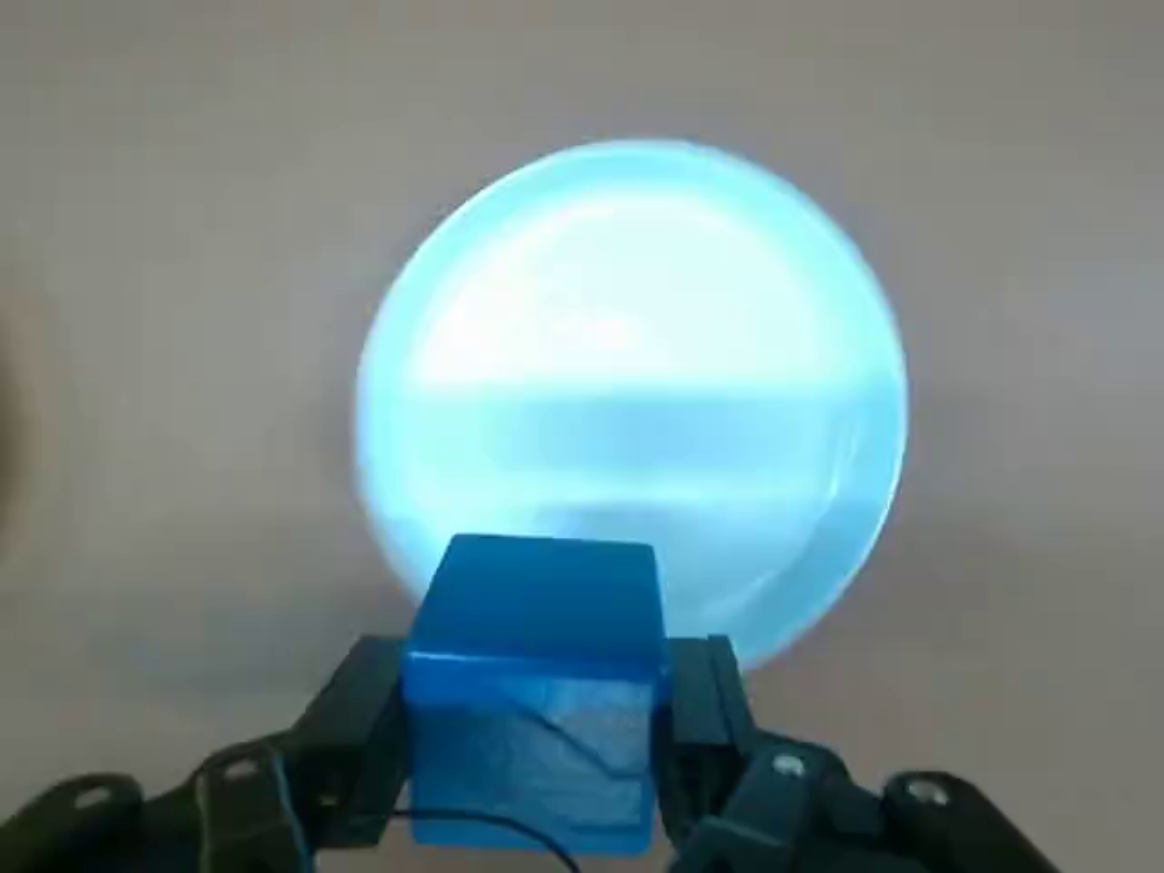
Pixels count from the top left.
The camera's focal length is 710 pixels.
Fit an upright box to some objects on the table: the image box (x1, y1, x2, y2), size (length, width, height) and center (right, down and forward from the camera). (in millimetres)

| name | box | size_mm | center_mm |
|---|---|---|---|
| light blue plate | [355, 142, 908, 666] | [188, 165, 16] | [23, -16, 249] |

